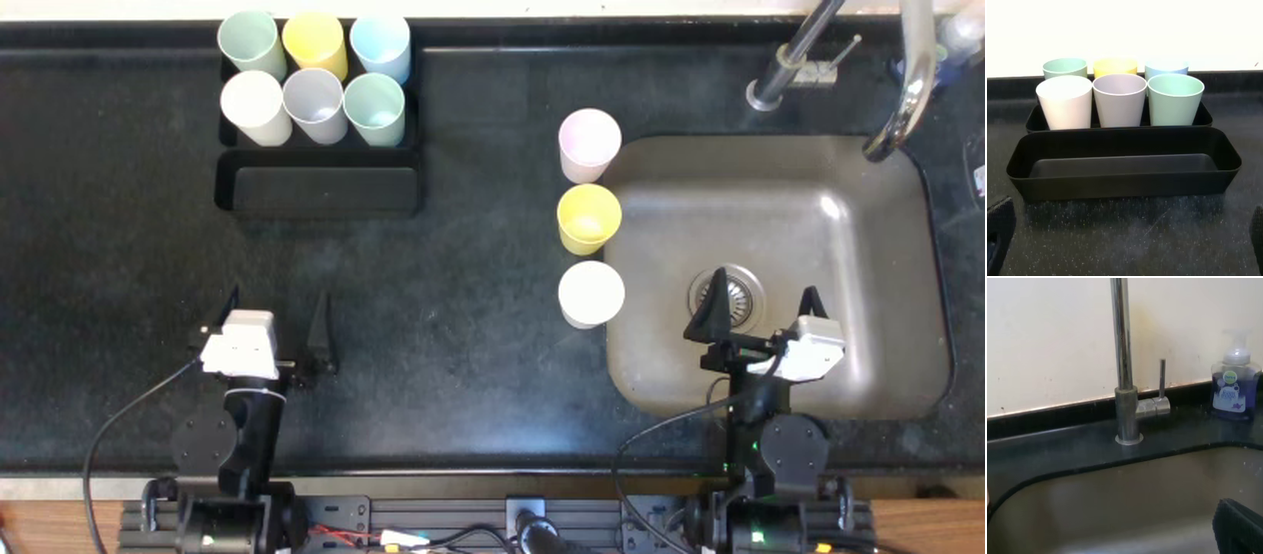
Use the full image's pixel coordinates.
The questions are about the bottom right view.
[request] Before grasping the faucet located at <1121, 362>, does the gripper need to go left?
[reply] No
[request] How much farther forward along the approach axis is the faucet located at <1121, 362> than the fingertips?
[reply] Roughly 318 millimetres.
